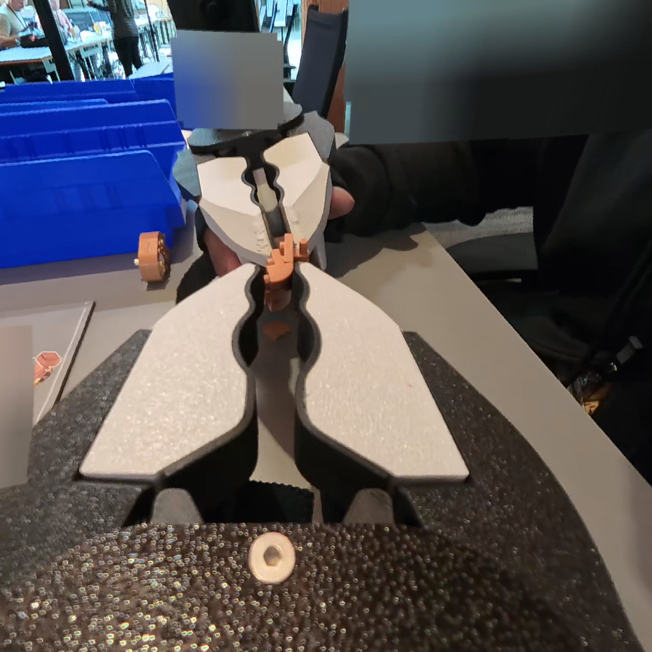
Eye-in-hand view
> Is the surface at x=220, y=426 less than 0.03 m from the camera?
No
> Say whether the surface at x=220, y=315 sits closer to the lens than the surface at x=356, y=183 does.
Yes
> What distance separates the surface at x=283, y=533 from the camera? (Unit: m) Round it. Answer in a sentence.
The depth is 0.05 m.
> Distance of the surface at x=578, y=428 from camera < 0.3 m?
Yes
> Quick one: depth of the surface at x=552, y=258? (Unit: m) Round it. Answer in a sentence.
The surface at x=552, y=258 sits about 0.33 m away.
> I'd like to know the distance between the surface at x=283, y=533 and the surface at x=220, y=315. (Unit: m) Round it. Tell me briefly.
approx 0.06 m
> Less than 0.11 m from the camera: is that where the surface at x=197, y=166 is?
No
